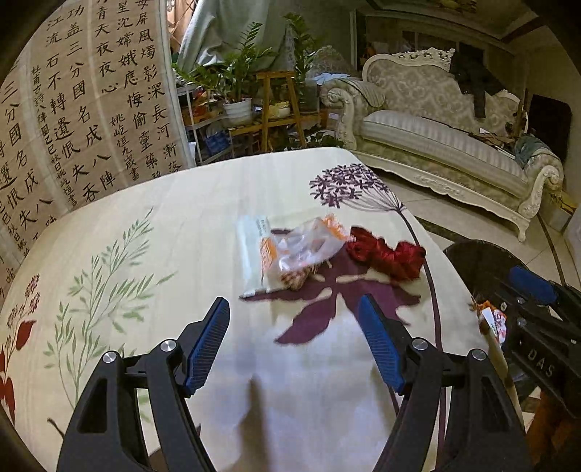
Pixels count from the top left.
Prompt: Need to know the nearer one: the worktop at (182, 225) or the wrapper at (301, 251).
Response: wrapper

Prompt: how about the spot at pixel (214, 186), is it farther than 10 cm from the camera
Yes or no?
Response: Yes

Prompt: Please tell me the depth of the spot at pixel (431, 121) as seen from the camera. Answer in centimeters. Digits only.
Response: 121.0

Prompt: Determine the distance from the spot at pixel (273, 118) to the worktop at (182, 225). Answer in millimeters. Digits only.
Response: 1059

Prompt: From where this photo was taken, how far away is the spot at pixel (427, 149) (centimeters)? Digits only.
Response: 113.2

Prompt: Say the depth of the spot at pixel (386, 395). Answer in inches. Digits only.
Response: 4.2

